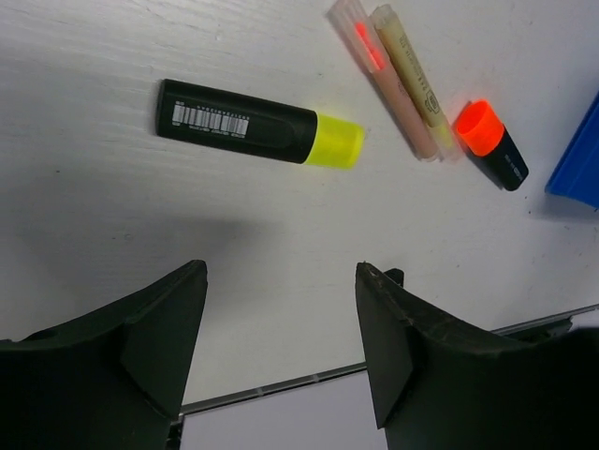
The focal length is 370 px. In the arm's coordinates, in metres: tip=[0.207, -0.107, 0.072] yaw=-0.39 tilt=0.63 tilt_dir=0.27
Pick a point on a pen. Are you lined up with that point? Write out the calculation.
Pen: pixel (386, 21)
Going straight down, the gripper lands at: (225, 209)
Offset right in the image ≈ 0.088 m
Offset up in the image ≈ 0.088 m
Image right, in the arm's axes = (cos(yaw), sin(yaw)) = (cos(-0.39), sin(-0.39)) = (0.925, -0.380)
Image up, in the arm's axes = (-sin(yaw), cos(yaw)) = (0.380, 0.925)
Move = offset right × image right + offset up × image up = 0.088 × (0.925, -0.380) + 0.088 × (0.380, 0.925) = (0.115, 0.048) m
Goal = tip + move = (0.207, -0.107) + (0.115, 0.048) = (0.322, -0.059) m
Length of the move = √(0.115² + 0.048²) = 0.125 m
Lined up (within 0.02 m)? 0.125 ≥ 0.02, so no
